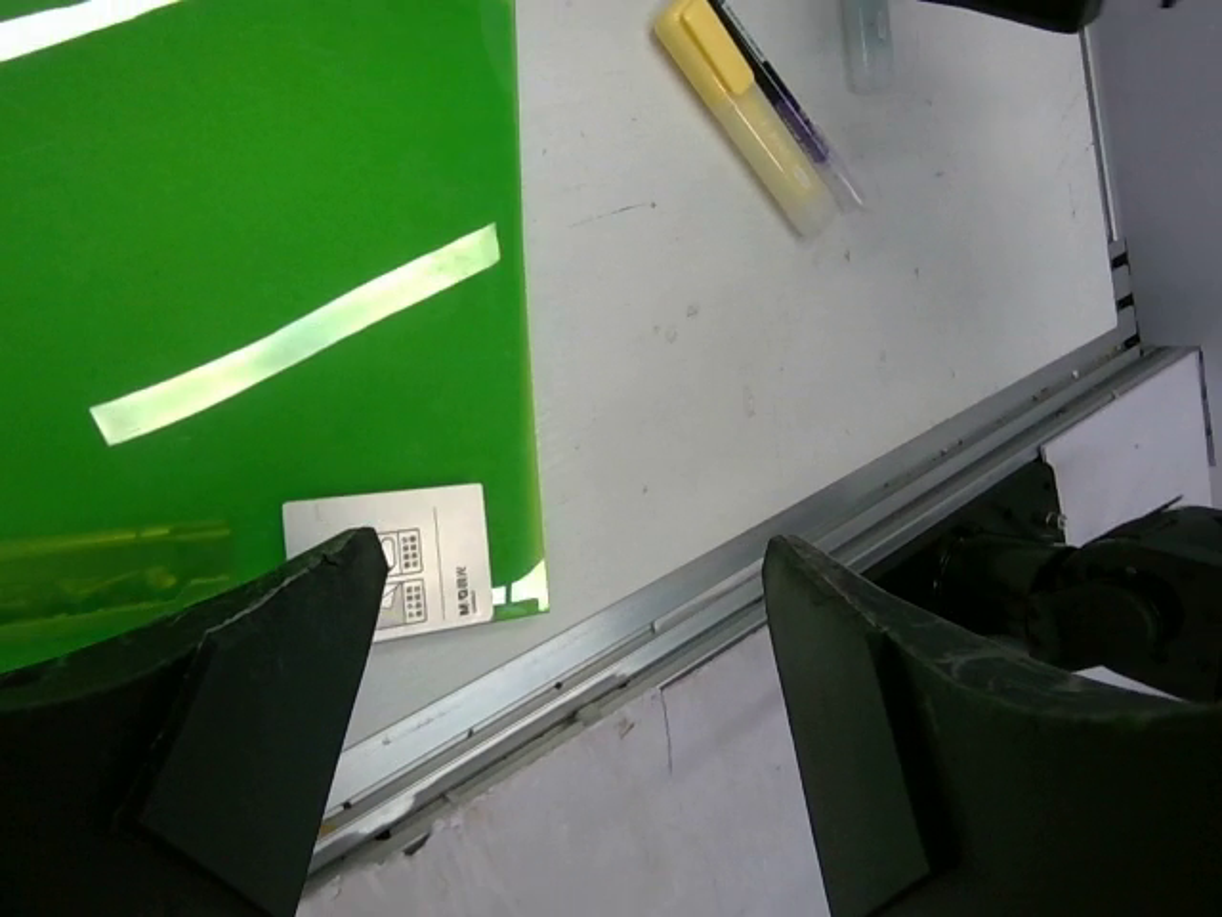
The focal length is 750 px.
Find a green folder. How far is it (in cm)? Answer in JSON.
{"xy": [218, 163], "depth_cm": 23.8}
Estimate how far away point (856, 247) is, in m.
0.375
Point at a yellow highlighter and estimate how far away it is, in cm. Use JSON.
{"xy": [690, 29], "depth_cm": 30.2}
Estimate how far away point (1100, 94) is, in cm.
50.2
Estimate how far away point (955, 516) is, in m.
0.422
